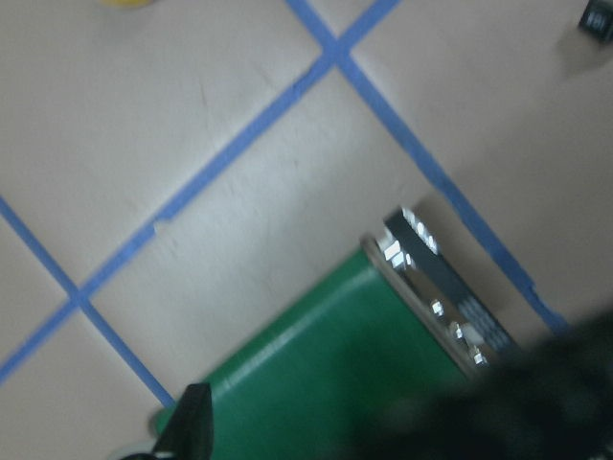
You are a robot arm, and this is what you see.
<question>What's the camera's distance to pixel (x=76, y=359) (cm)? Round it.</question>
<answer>Roughly 33 centimetres.</answer>
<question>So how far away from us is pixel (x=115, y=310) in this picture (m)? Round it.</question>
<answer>Around 0.31 metres.</answer>
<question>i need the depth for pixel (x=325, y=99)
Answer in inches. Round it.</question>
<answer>I'd say 10 inches.</answer>
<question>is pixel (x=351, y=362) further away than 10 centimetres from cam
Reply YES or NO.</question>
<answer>YES</answer>
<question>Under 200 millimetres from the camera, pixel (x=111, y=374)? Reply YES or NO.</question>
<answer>NO</answer>
